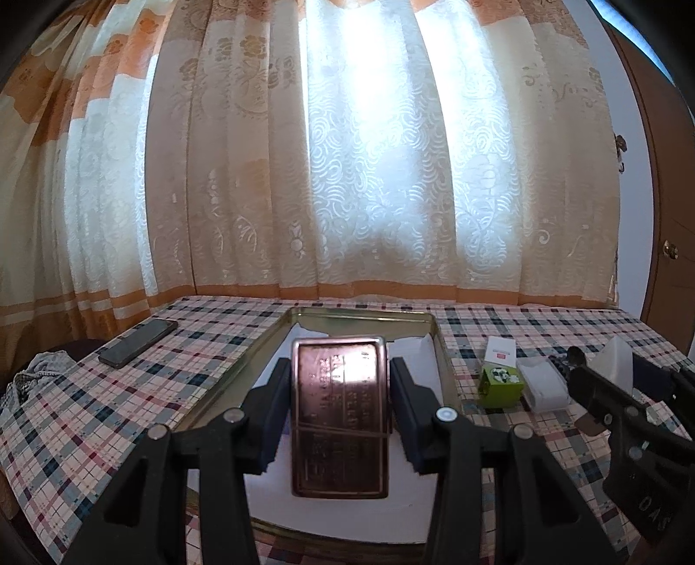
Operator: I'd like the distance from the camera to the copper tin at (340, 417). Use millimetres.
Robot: The copper tin at (340, 417) sits about 100 millimetres away.
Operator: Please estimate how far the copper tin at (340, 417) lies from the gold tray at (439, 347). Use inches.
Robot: About 8.5 inches.
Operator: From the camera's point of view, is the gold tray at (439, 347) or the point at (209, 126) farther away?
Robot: The point at (209, 126) lies farther out.
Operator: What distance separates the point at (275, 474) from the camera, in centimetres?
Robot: Depth: 16.3 centimetres.
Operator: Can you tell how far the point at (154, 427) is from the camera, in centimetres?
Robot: Looks like 6.3 centimetres.
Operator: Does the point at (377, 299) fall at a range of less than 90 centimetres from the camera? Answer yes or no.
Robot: Yes
